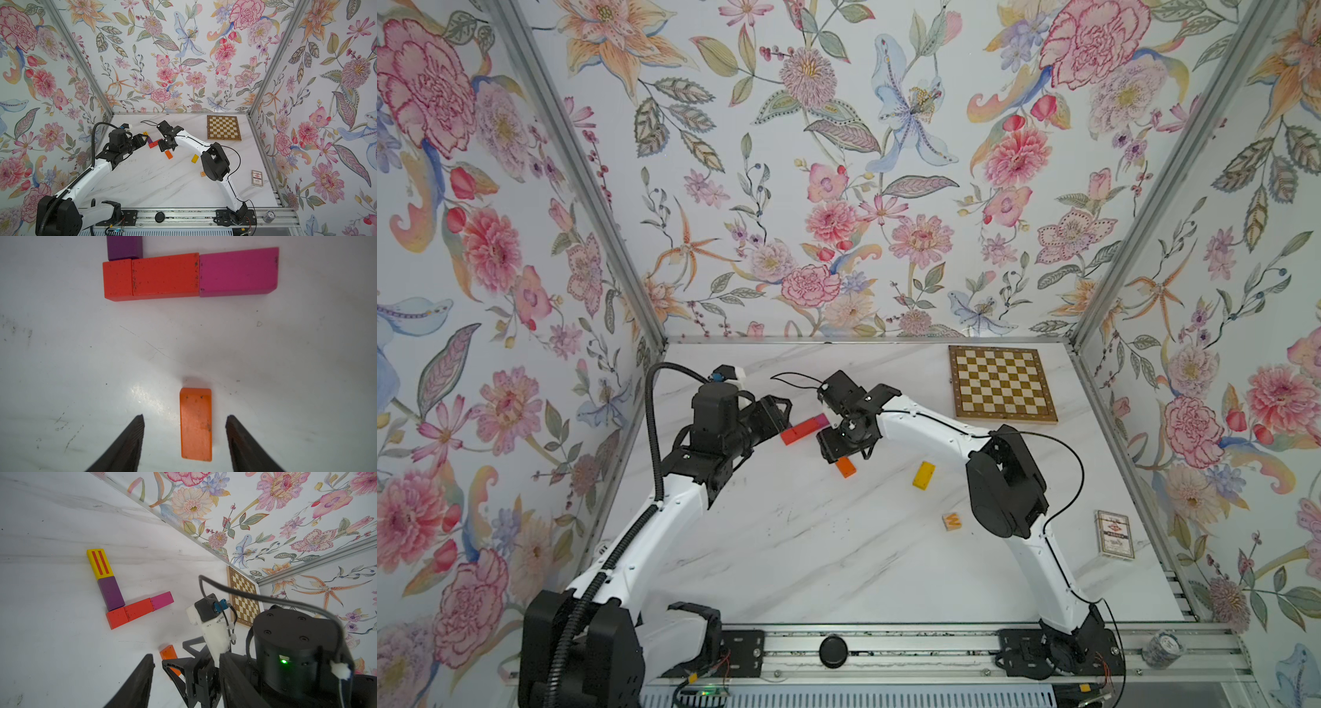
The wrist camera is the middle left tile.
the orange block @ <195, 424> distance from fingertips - 3 cm
